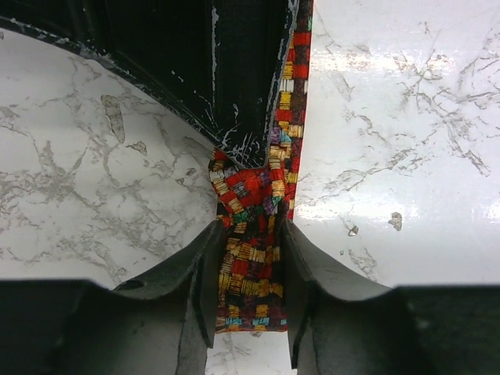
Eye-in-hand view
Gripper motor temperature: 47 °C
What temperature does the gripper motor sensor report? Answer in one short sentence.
The gripper motor temperature is 47 °C.
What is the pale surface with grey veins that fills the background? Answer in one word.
Marble
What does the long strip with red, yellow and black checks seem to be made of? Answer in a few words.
Woven fabric or fibre
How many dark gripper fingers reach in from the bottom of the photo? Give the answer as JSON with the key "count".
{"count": 2}
